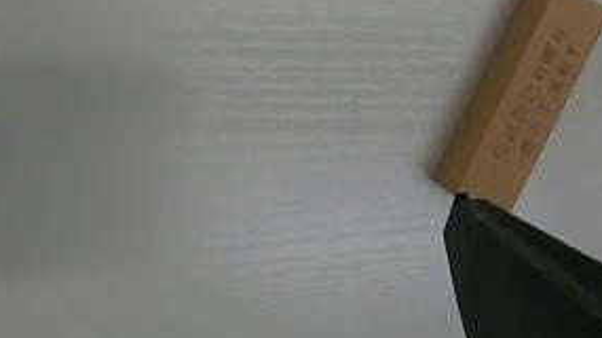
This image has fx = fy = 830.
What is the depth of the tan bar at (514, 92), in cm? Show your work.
True span ≈ 2.9 cm
Opposite edges: (479, 75), (560, 115)
Apparent span = √((560 - 479)² + (115 - 75)²) = 90 px
Depth = focal length · true span / apparent span = 830 · 2.9 / 90 = 26.7 cm
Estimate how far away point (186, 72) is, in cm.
24.5
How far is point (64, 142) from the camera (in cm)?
24.1
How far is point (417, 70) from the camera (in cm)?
26.6
